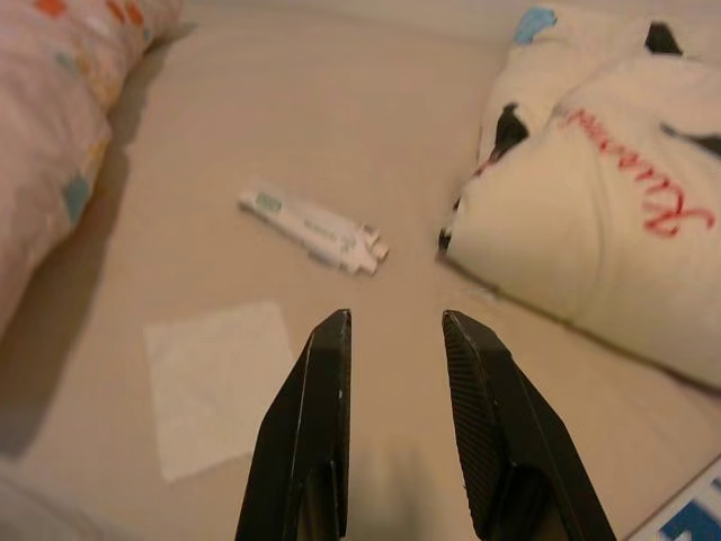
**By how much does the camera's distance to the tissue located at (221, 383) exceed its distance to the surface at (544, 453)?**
Looks like 24.8 centimeters.

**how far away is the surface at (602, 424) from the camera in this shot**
33.6 centimeters, roughly.

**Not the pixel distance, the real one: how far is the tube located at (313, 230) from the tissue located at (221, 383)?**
It's about 15.6 centimeters.

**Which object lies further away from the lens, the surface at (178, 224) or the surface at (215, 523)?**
The surface at (178, 224), it's more distant.

